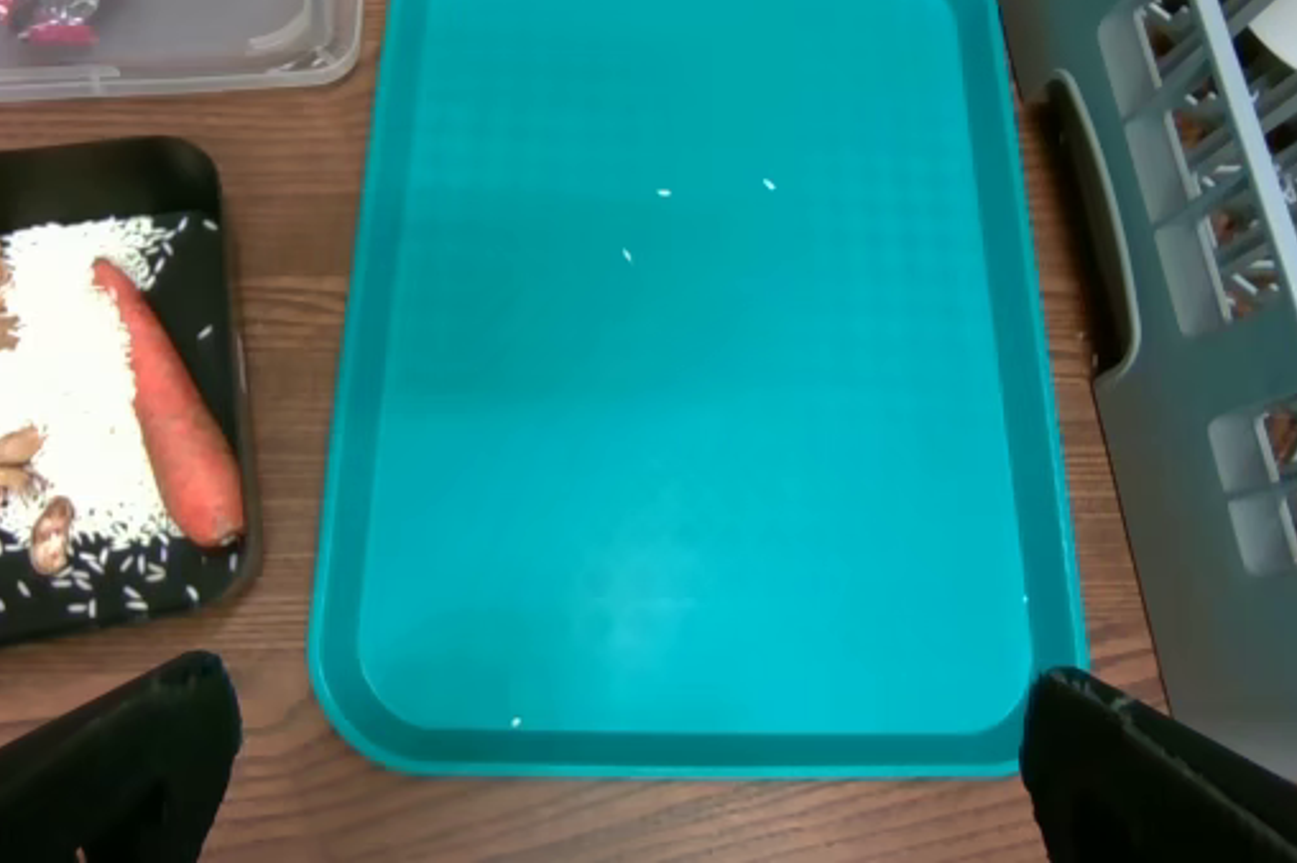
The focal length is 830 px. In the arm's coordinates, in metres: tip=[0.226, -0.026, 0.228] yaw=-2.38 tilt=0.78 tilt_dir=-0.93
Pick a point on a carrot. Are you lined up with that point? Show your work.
Carrot: at (190, 455)
Where the gripper would land if lowered vertically: (552, 682)
Gap right in the picture ~ -0.136 m
Gap up in the picture ~ 0.077 m
Picture right, in the arm's axes = (cos(yaw), sin(yaw)) = (cos(-2.38), sin(-2.38)) = (-0.724, -0.690)
Picture up, in the arm's axes = (-sin(yaw), cos(yaw)) = (0.690, -0.724)
Move = gap right * picture right + gap up * picture up = -0.136 * (-0.724, -0.690) + 0.077 * (0.690, -0.724) = (0.152, 0.038) m
Target = tip + move = (0.226, -0.026) + (0.152, 0.038) = (0.378, 0.012) m
Length of the move = sqrt(0.152**2 + 0.038**2) = 0.157 m
Lined up (within 0.02 m)? 0.157 >= 0.02, so no
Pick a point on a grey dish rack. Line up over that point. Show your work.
Grey dish rack: at (1262, 177)
Where the gripper would land if lowered vertically: (552, 682)
Gap right in the picture ~ 0.250 m
Gap up in the picture ~ 0.179 m
Picture right, in the arm's axes = (cos(yaw), sin(yaw)) = (cos(-2.38), sin(-2.38)) = (-0.724, -0.690)
Picture up, in the arm's axes = (-sin(yaw), cos(yaw)) = (0.690, -0.724)
Move = gap right * picture right + gap up * picture up = 0.250 * (-0.724, -0.690) + 0.179 * (0.690, -0.724) = (-0.057, -0.302) m
Target = tip + move = (0.226, -0.026) + (-0.057, -0.302) = (0.169, -0.328) m
Length of the move = sqrt((-0.057)**2 + (-0.302)**2) = 0.307 m
Lined up already (within 0.02 m)? 0.307 >= 0.02, so no
